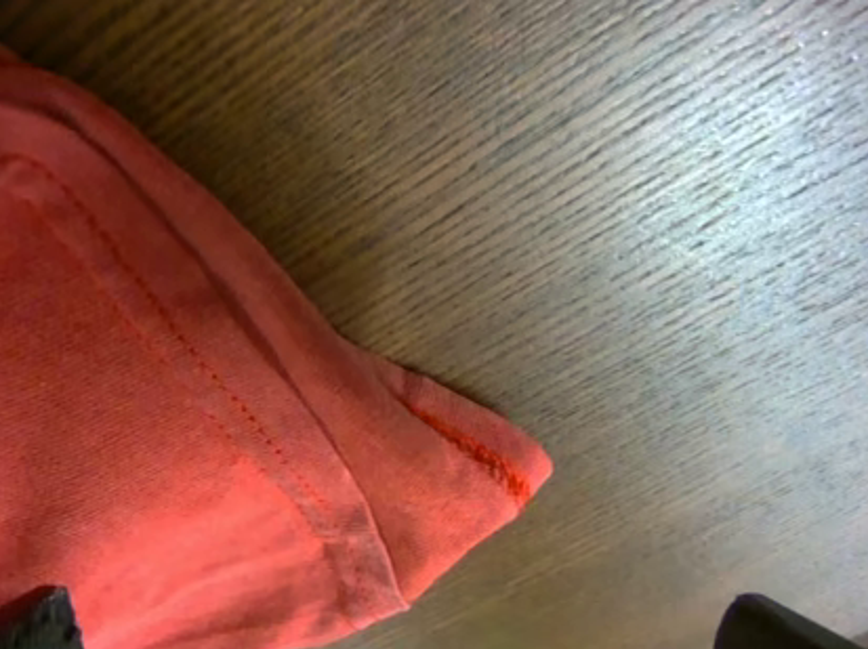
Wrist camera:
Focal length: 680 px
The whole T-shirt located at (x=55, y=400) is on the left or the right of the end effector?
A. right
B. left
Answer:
B
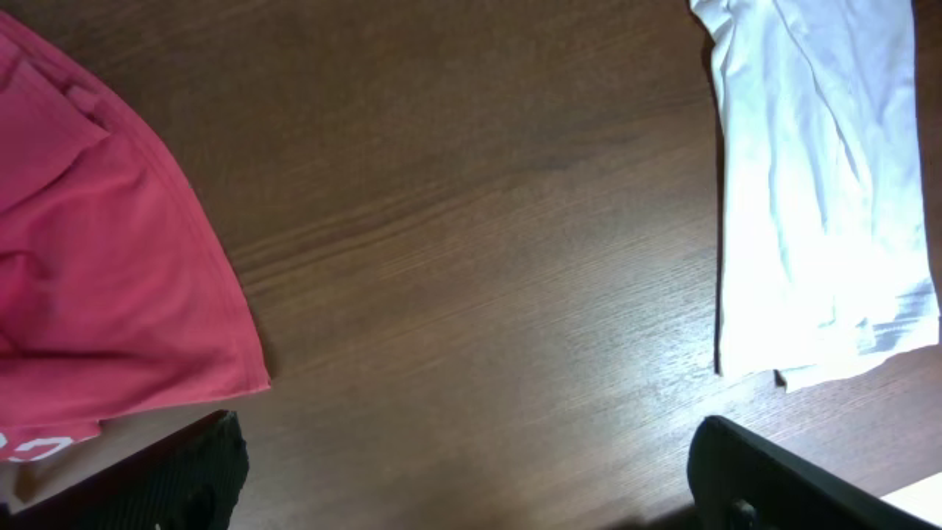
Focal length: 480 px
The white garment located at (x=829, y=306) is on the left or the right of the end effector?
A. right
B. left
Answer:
A
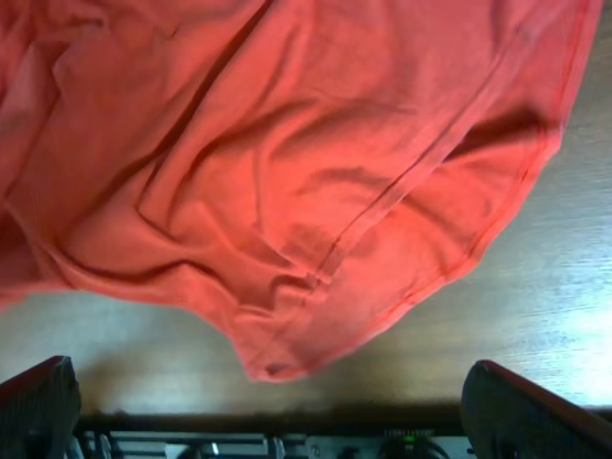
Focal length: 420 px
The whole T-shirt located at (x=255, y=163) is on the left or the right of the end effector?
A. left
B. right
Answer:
A
